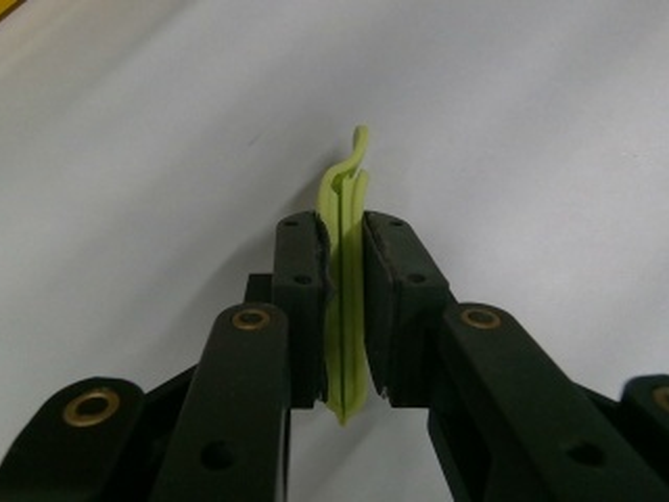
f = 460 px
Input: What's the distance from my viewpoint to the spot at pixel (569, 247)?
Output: 4.8 inches
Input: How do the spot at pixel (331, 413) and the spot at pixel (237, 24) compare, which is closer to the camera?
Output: The spot at pixel (331, 413)
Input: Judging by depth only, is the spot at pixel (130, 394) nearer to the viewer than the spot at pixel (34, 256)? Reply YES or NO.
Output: YES
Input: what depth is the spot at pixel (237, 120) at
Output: 4.9 inches
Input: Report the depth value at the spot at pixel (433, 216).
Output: 4.8 inches
